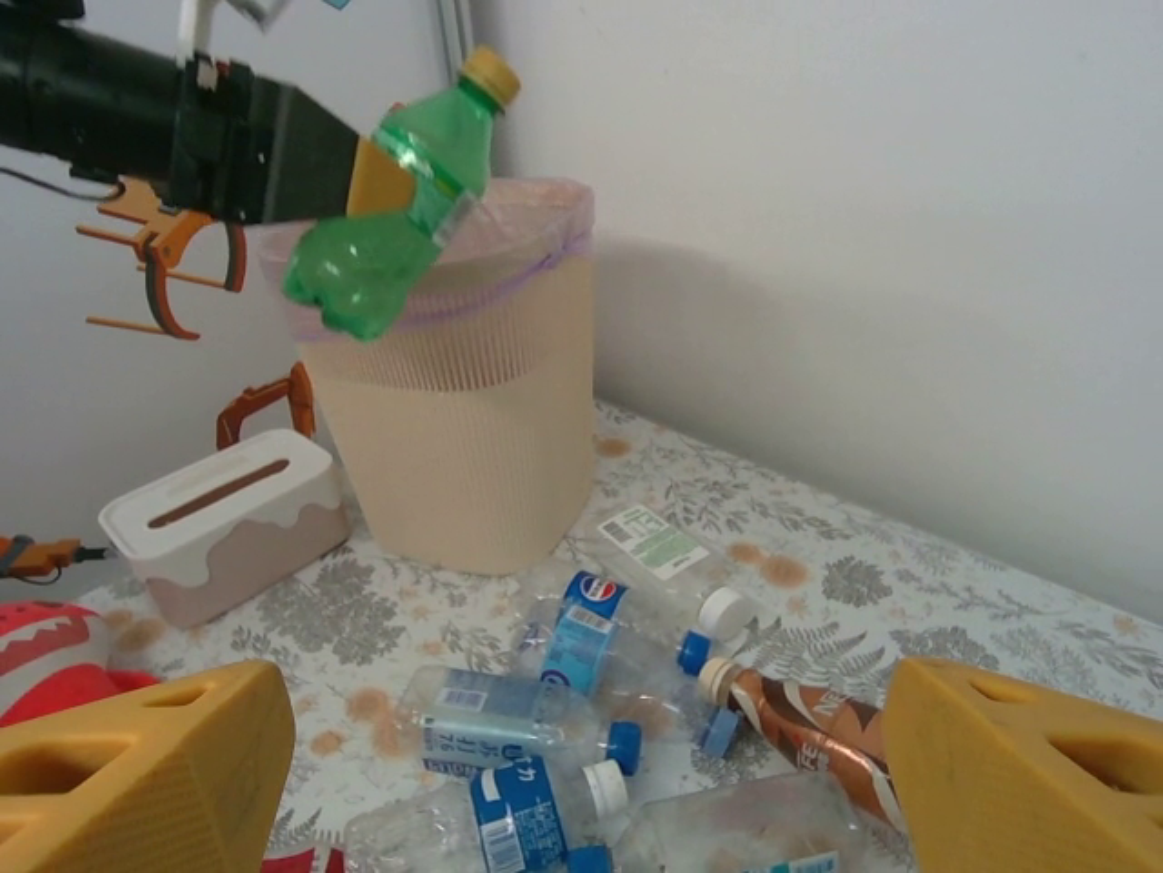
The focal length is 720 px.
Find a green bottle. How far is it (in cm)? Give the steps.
Pixel: (357, 264)
Edge pixels: (322, 316), (500, 59)
Size in pixels = √((500 − 322)² + (316 − 59)²) = 313 px
Real size ≈ 16.1 cm
Distance = focal length × real size / size in pixels = 720 × 16.1 / 313 = 37.0 cm
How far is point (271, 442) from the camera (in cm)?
72.7
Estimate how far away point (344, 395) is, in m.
0.540
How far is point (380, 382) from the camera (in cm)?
52.3
